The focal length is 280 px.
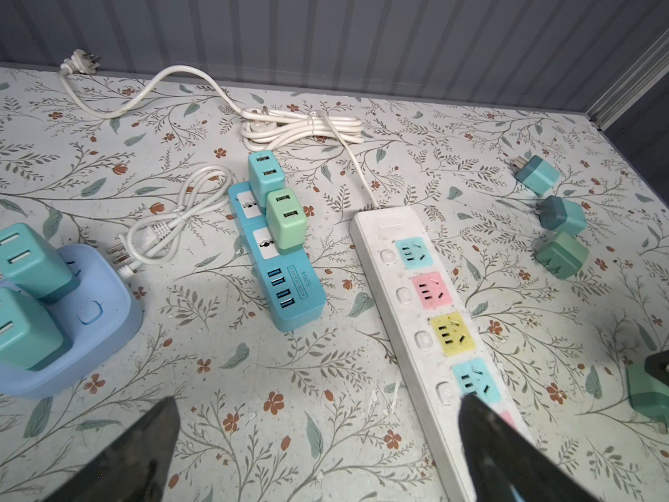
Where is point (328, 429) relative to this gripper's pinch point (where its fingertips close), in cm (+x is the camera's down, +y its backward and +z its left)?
(8.9, -14.3, 0.0)

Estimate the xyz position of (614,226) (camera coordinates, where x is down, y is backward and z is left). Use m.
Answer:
(-0.034, -0.448, -0.418)

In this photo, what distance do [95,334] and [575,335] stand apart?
1.563 ft

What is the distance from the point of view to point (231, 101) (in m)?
0.39

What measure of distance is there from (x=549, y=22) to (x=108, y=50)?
71.9 centimetres

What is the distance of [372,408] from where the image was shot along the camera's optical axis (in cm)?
25.2

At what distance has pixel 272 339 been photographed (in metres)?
0.26

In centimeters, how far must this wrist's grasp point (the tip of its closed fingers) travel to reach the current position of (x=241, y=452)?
17.0

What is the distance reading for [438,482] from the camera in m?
0.23

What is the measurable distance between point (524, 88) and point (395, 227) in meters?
0.50

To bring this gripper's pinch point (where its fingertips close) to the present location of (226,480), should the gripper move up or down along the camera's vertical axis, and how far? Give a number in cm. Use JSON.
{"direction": "down", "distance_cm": 11.0}

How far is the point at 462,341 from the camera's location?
0.883 ft

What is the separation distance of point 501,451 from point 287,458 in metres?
0.20

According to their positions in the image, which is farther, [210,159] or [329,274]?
[210,159]

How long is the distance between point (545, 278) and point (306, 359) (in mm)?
316

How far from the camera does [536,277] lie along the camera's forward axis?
0.37 meters

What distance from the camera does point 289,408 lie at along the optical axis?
239 millimetres

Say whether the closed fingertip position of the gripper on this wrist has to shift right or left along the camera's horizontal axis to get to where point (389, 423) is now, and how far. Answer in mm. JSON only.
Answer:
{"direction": "right", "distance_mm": 54}

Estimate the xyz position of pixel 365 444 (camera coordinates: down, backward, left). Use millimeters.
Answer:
(151, -238, -25)

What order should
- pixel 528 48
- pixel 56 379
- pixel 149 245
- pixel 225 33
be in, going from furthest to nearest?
pixel 528 48
pixel 225 33
pixel 149 245
pixel 56 379

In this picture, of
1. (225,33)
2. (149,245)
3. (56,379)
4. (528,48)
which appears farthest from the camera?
(528,48)

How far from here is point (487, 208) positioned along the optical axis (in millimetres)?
415

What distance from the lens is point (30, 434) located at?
0.19m

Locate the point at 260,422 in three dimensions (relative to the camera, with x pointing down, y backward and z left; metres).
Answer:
(0.132, -0.229, 0.062)

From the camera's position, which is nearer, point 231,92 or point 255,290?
point 255,290

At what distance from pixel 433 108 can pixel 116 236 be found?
522 mm

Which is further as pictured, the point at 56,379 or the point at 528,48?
the point at 528,48
